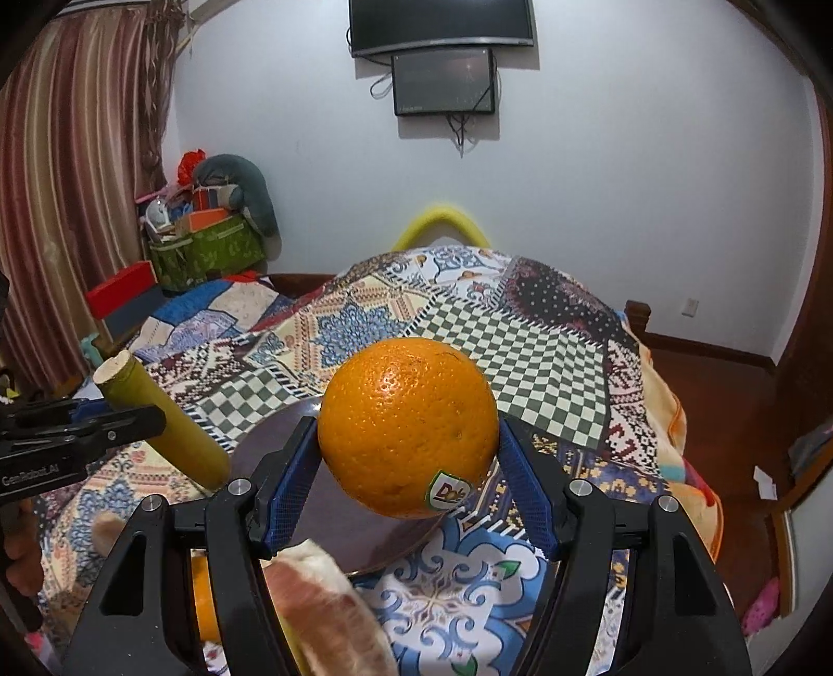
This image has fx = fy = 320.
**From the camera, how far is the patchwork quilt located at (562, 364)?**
about 13.9 inches

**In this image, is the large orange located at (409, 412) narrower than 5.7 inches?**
yes

